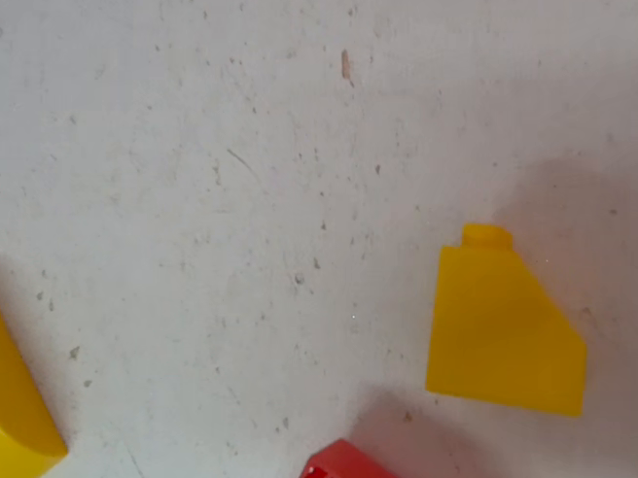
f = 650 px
The yellow sloped plastic brick at pixel (506, 327) is how far from the spot at pixel (223, 373)? In cm, please.
9.0
The spot at pixel (141, 5) is how far from the spot at pixel (142, 61)? In cm, please.
1.6
The spot at pixel (32, 248) is how far from the spot at pixel (620, 111)? In cm, please.
17.8
The spot at pixel (535, 124) is how far from the spot at pixel (578, 423)? In cm, please.
7.0
Could you figure out which of the spot at pixel (32, 248) and the spot at pixel (578, 423) is farther away?
spot at pixel (32, 248)
The yellow sloped plastic brick at pixel (506, 327) is how far from the camera? In cm, please.
13.0
In this picture, how far from the camera is the spot at pixel (142, 61)? In cm, please.
20.7
